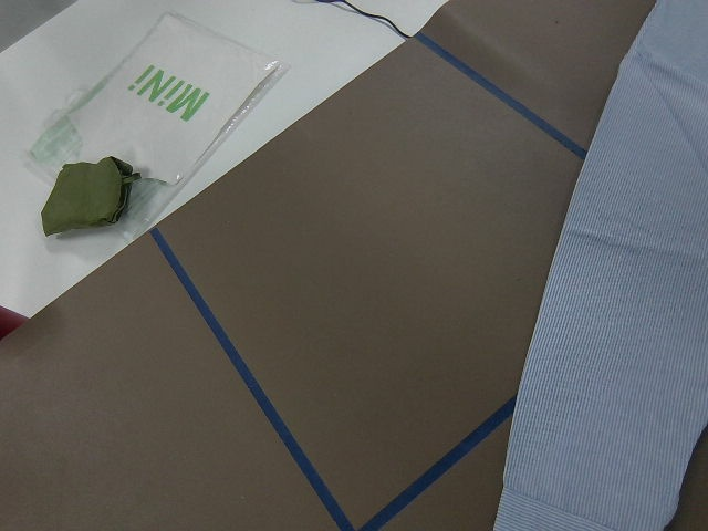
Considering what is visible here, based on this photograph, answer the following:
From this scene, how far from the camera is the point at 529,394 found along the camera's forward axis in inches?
17.19

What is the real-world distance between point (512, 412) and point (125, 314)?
40.6 cm

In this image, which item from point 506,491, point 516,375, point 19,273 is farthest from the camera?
point 19,273

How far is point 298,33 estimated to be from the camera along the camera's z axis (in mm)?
840

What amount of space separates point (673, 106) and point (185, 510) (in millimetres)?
612

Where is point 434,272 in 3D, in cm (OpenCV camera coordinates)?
(7.8, 0.4, 50.3)

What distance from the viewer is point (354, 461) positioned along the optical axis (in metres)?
0.445

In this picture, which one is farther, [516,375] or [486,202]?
[486,202]

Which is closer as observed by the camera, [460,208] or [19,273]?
[460,208]

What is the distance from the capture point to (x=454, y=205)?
0.530 m

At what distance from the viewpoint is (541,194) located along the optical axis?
1.690 feet

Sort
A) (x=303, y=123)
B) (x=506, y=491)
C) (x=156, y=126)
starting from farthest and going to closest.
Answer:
(x=156, y=126) → (x=303, y=123) → (x=506, y=491)

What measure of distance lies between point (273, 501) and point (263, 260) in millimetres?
236

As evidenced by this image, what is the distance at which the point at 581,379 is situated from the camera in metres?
0.432

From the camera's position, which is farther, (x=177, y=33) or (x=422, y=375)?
(x=177, y=33)

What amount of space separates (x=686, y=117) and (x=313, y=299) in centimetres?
41.6

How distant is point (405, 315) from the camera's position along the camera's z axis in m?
0.491

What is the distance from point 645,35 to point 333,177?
14.90 inches

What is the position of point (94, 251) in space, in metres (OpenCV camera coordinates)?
(-0.368, -0.024, 0.727)

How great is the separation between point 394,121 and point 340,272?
196mm

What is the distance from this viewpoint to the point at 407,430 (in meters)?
0.447

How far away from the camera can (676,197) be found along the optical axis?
1.586ft

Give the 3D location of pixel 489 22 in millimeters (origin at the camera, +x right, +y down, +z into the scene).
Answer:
(164, -299, 624)
